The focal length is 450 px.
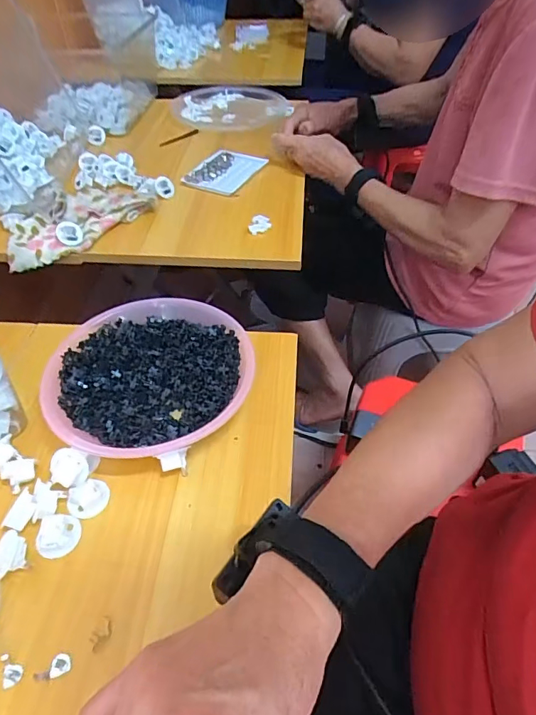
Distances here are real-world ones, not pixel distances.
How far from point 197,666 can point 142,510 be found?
0.193 meters

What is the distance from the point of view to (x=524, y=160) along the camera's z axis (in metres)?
0.527

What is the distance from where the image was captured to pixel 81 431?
39.1 cm

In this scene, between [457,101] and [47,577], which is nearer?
[47,577]

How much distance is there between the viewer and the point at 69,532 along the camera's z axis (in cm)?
35.1

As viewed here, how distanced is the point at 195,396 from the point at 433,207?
44.4 cm

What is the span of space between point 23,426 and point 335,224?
56.5 cm

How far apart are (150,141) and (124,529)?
0.748 m

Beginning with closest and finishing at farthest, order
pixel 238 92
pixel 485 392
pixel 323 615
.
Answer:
pixel 323 615 < pixel 485 392 < pixel 238 92

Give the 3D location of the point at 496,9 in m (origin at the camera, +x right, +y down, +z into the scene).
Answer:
(0.257, -0.391, 0.510)

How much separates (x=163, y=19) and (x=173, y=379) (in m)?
1.070

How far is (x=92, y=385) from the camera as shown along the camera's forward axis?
43.5 centimetres

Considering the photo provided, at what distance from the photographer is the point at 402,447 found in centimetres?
28.0

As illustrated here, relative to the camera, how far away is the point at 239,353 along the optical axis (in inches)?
17.65

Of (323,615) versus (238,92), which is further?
(238,92)

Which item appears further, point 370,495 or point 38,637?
point 38,637

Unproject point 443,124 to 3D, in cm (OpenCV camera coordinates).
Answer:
(24.0, -31.9, 62.0)

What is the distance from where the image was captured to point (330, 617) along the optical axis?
222mm

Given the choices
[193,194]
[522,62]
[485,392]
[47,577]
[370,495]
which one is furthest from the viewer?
[193,194]

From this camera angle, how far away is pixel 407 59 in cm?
101.7

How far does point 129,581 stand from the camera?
0.330 m

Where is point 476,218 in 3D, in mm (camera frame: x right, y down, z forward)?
(268, -179, 584)

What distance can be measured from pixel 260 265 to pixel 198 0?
0.889 metres
